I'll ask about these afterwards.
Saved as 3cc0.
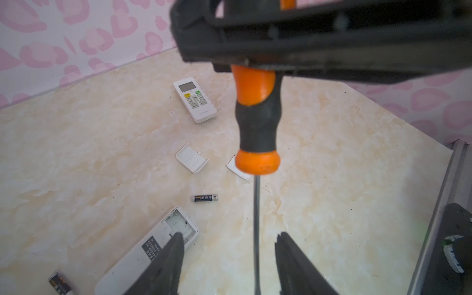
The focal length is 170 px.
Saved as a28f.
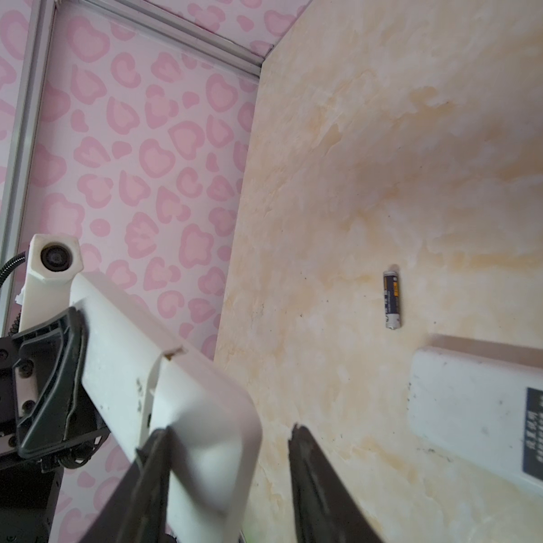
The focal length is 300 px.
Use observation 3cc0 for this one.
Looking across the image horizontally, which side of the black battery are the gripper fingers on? right
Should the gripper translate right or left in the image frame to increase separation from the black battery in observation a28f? left
